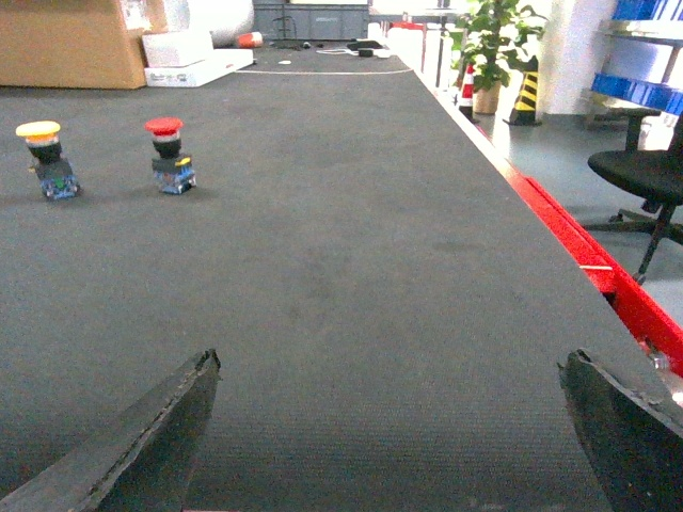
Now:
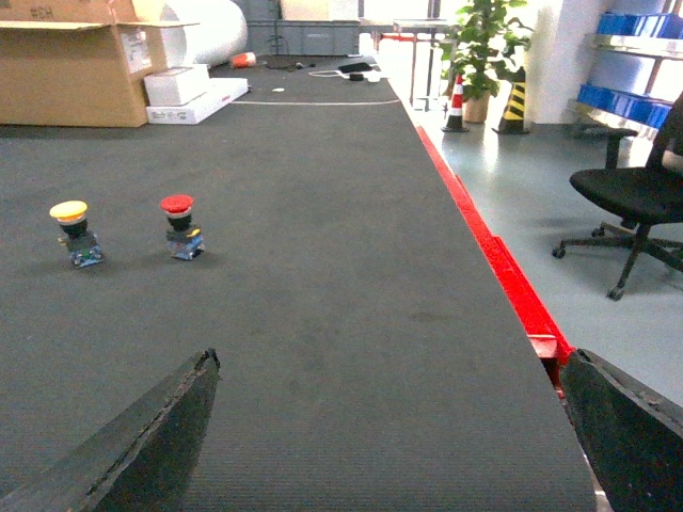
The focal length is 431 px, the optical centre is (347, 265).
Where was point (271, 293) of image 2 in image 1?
[270, 224]
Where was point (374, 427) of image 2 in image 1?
[395, 357]
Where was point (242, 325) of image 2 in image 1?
[235, 253]
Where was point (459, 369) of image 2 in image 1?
[498, 298]
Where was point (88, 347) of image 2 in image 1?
[49, 271]
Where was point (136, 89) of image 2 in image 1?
[133, 47]
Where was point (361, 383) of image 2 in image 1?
[378, 310]
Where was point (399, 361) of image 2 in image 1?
[424, 288]
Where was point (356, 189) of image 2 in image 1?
[368, 138]
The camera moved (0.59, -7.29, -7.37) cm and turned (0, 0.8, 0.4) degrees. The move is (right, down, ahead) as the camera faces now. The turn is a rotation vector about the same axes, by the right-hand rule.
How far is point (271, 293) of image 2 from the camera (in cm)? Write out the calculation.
In image 1: (270, 224)
Lens distortion: small
Corrected for the turn = (270, 224) rotated by (0, -0.8, -0.4) degrees = (263, 224)
Disparity in y = 224 - 293 = -69 px
Pixels from centre = 224 - 265 = -41 px
Depth = (focal length × move down - pixels from centre × move ahead) / disparity = (431 × (-7.29) - (-41) × (-7.37)) / (-69) = (-3141.99 - 302.17) / (-69) = -3444.16 / (-69) = 49.9 cm
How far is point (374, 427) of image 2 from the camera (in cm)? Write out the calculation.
In image 1: (395, 357)
Lens distortion: small
Corrected for the turn = (395, 357) rotated by (0, -0.8, -0.4) degrees = (390, 357)
Disparity in y = 357 - 427 = -70 px
Pixels from centre = 357 - 265 = 92 px
Depth = (focal length × move down - pixels from centre × move ahead) / disparity = (431 × (-7.29) - 92 × (-7.37)) / (-70) = (-3141.99 - (-678.04)) / (-70) = -2463.95 / (-70) = 35.2 cm
